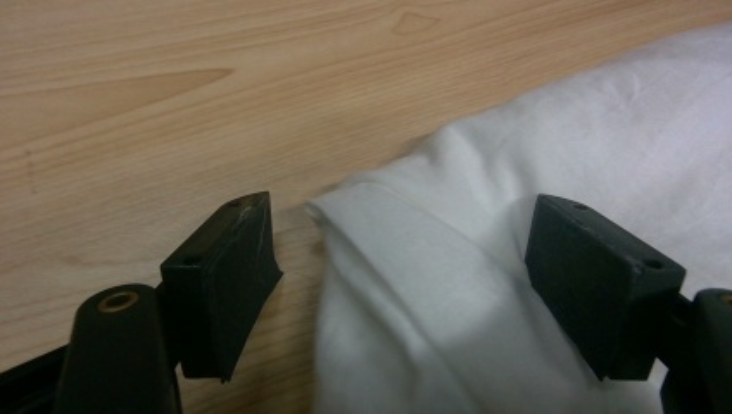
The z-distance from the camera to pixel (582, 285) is 3.2 inches.
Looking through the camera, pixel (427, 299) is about 3.7 inches away.
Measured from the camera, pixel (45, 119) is 4.6 inches away.
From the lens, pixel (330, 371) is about 3.4 inches away.
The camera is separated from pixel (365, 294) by 3.7 inches.
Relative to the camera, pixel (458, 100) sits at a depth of 5.4 inches.
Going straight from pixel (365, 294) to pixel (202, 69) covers 3.8 inches.
